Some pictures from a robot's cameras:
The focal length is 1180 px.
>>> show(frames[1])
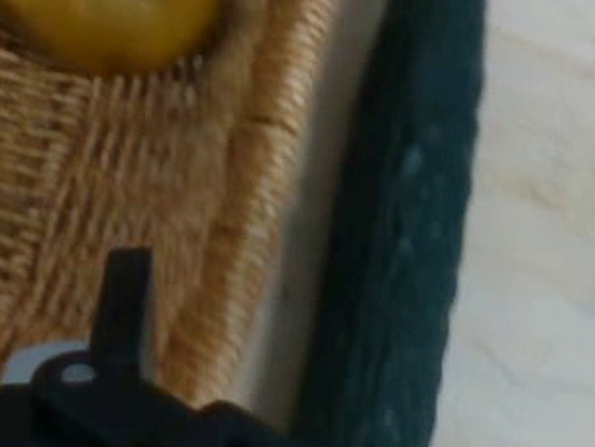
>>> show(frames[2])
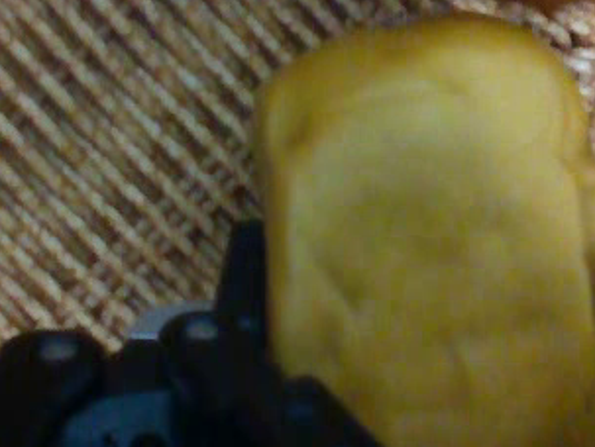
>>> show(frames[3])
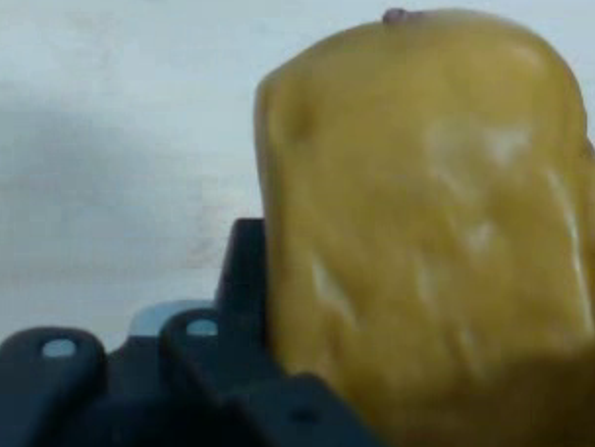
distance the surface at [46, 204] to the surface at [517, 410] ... 17.9 cm
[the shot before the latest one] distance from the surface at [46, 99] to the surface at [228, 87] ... 3.2 cm
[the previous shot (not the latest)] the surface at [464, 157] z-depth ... 15.8 cm
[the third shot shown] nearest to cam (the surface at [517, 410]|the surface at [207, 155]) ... The surface at [517, 410]
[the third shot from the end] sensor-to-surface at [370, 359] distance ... 29.9 cm
